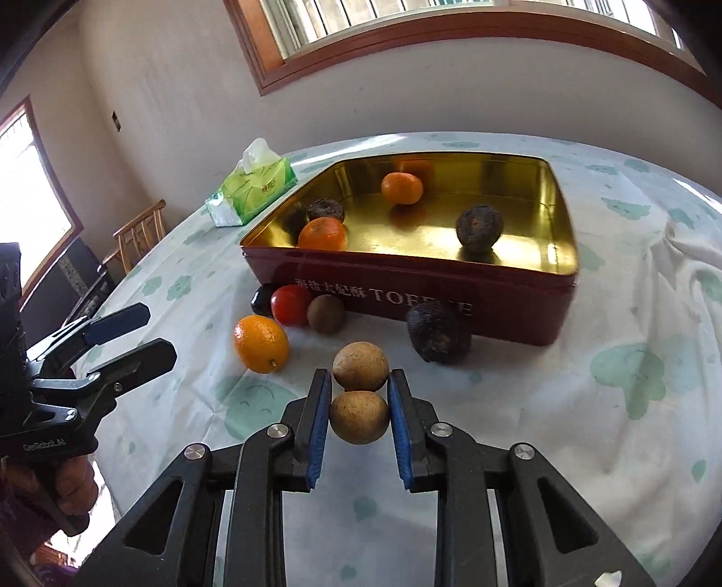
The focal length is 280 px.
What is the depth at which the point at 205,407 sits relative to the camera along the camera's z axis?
0.544 ft

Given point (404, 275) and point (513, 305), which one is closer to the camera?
point (513, 305)

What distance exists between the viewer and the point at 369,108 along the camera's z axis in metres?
0.598

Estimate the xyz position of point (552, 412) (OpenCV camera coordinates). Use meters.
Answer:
(0.094, 0.051, 0.105)

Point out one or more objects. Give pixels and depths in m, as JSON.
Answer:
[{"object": "brown kiwi", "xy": [326, 313], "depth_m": 0.172}, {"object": "tomato", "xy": [291, 304], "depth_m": 0.179}, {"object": "wooden chair", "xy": [140, 230], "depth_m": 0.994}, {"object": "tan round fruit", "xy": [360, 365], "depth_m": 0.112}, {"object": "dark wrinkled fruit", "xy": [437, 333], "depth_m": 0.133}]

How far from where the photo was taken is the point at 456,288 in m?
0.133

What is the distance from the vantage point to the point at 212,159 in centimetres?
105.8

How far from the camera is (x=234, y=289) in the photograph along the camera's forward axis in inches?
10.09

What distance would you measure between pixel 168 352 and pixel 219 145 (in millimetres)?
1244

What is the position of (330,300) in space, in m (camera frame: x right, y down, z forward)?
(-0.018, -0.005, 0.176)

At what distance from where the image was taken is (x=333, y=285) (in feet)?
0.583

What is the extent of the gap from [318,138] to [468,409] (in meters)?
0.872

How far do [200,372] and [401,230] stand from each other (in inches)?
8.36

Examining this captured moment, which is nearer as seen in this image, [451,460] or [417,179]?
[451,460]

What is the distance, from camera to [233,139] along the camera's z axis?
0.906m

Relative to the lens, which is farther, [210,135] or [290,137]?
[210,135]

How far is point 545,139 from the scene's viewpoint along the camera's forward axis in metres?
0.352

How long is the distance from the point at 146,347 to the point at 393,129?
28.75 inches
